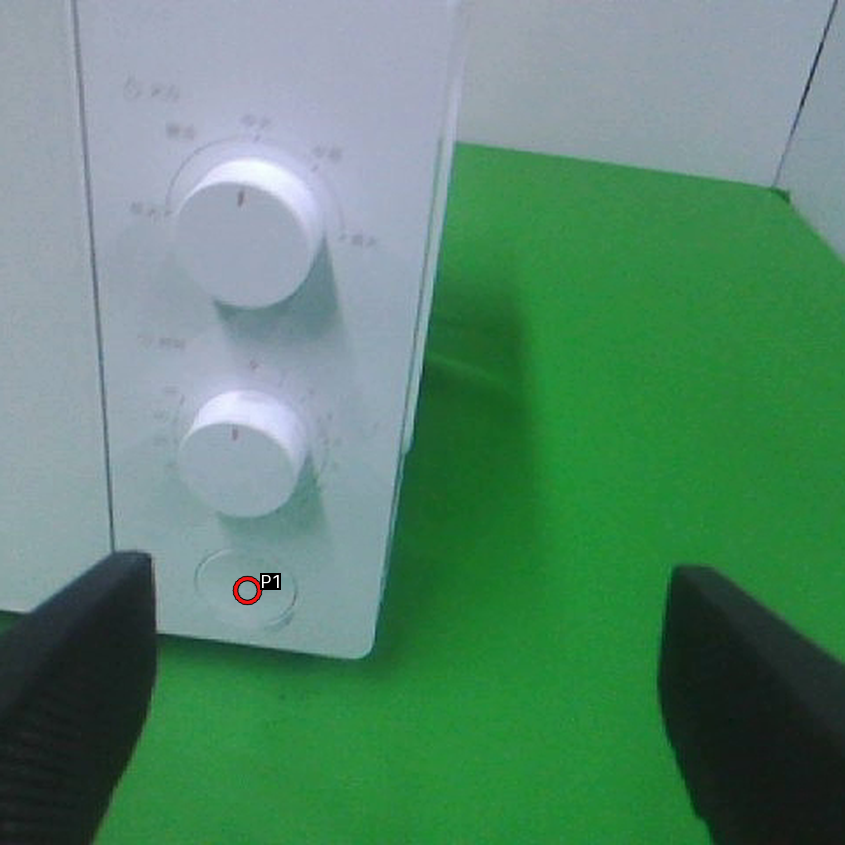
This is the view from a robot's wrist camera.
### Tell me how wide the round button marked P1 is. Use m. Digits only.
0.035

